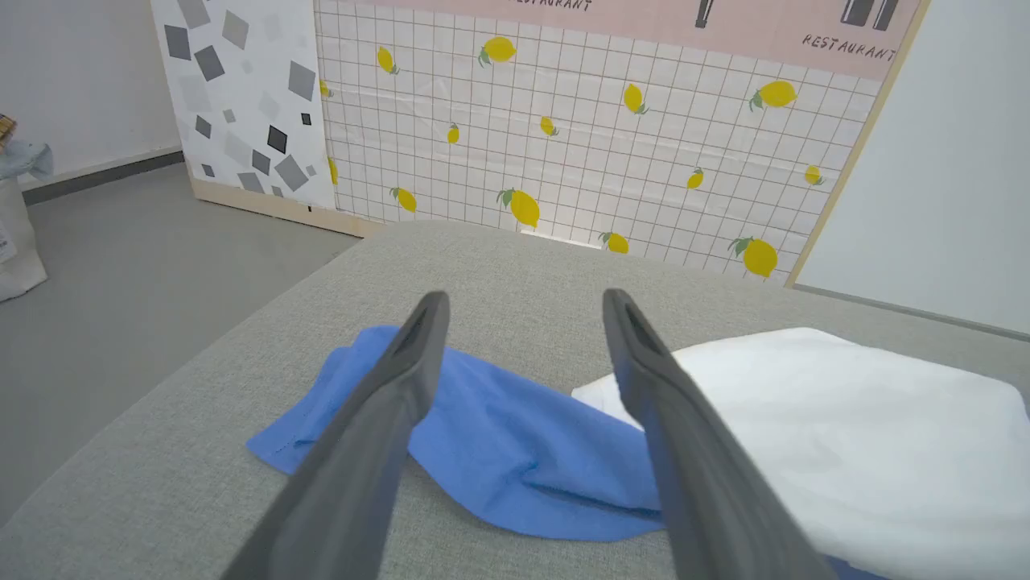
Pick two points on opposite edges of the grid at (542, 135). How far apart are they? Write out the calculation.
Actual size ~ 123.0 cm
Opposite edges: (326, 101), (835, 182)
Size in pixels = sqrt((835 - 326)**2 + (182 - 101)**2) = 515 px
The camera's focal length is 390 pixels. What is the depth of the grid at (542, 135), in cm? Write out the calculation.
Depth = focal length * actual size / size in pixels = 390 * 123.0 / 515 = 93.1 cm
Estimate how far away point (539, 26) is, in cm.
82.5
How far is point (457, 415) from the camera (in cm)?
23.4
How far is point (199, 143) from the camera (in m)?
1.19
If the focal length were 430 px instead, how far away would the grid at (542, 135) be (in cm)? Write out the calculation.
Depth = focal length * actual size / size in pixels = 430 * 123.0 / 515 = 102.7 cm
